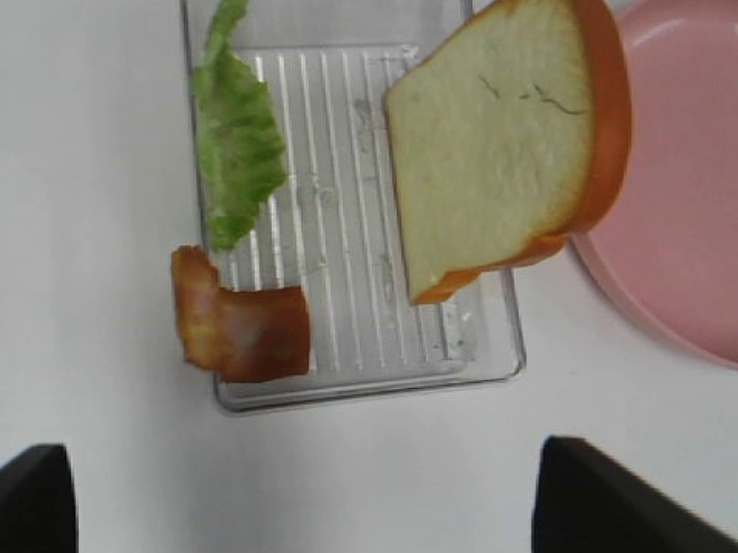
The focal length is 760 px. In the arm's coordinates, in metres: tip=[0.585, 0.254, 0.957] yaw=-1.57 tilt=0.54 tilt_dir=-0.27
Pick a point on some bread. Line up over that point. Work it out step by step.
Bread: at (510, 127)
Spot straight below the gripper: (211, 442)
Offset right in the picture: about 0.104 m
Offset up in the picture: about 0.122 m
Picture right, in the arm's axes = (cos(yaw), sin(yaw)) = (cos(-1.57), sin(-1.57)) = (0.001, -1.000)
Picture up, in the arm's axes = (-sin(yaw), cos(yaw)) = (1.000, 0.001)
Move = offset right * picture right + offset up * picture up = 0.104 * (0.001, -1.000) + 0.122 * (1.000, 0.001) = (0.122, -0.104) m
Goal = tip + move = (0.585, 0.254) + (0.122, -0.104) = (0.707, 0.150) m
Length of the move = sqrt(0.122^2 + (-0.104)^2) = 0.160 m
Lined up to begin with (within 0.02 m)? 0.160 >= 0.02, so no
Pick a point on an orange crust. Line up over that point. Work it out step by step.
Orange crust: at (595, 19)
Spot straight below the gripper: (211, 442)
Offset right in the picture: about 0.117 m
Offset up in the picture: about 0.146 m
Picture right, in the arm's axes = (cos(yaw), sin(yaw)) = (cos(-1.57), sin(-1.57)) = (0.001, -1.000)
Picture up, in the arm's axes = (-sin(yaw), cos(yaw)) = (1.000, 0.001)
Move = offset right * picture right + offset up * picture up = 0.117 * (0.001, -1.000) + 0.146 * (1.000, 0.001) = (0.146, -0.117) m
Goal = tip + move = (0.585, 0.254) + (0.146, -0.117) = (0.731, 0.137) m
Length of the move = sqrt(0.146^2 + (-0.117)^2) = 0.187 m
Lined up to begin with (within 0.02 m)? 0.187 >= 0.02, so no
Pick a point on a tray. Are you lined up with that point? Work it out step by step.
Tray: at (328, 33)
Spot straight below the gripper: (211, 442)
Offset right in the picture: about 0.052 m
Offset up in the picture: about 0.202 m
Picture right, in the arm's axes = (cos(yaw), sin(yaw)) = (cos(-1.57), sin(-1.57)) = (0.001, -1.000)
Picture up, in the arm's axes = (-sin(yaw), cos(yaw)) = (1.000, 0.001)
Move = offset right * picture right + offset up * picture up = 0.052 * (0.001, -1.000) + 0.202 * (1.000, 0.001) = (0.202, -0.052) m
Goal = tip + move = (0.585, 0.254) + (0.202, -0.052) = (0.787, 0.202) m
Length of the move = sqrt(0.202^2 + (-0.052)^2) = 0.209 m
Lined up (within 0.02 m)? 0.209 >= 0.02, so no
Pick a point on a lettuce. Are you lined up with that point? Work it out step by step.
Lettuce: at (238, 141)
Spot straight below the gripper: (211, 442)
Offset right in the picture: about 0.009 m
Offset up in the picture: about 0.142 m
Picture right, in the arm's axes = (cos(yaw), sin(yaw)) = (cos(-1.57), sin(-1.57)) = (0.001, -1.000)
Picture up, in the arm's axes = (-sin(yaw), cos(yaw)) = (1.000, 0.001)
Move = offset right * picture right + offset up * picture up = 0.009 * (0.001, -1.000) + 0.142 * (1.000, 0.001) = (0.142, -0.009) m
Goal = tip + move = (0.585, 0.254) + (0.142, -0.009) = (0.727, 0.245) m
Length of the move = sqrt(0.142^2 + (-0.009)^2) = 0.142 m
Lined up (within 0.02 m)? 0.142 >= 0.02, so no
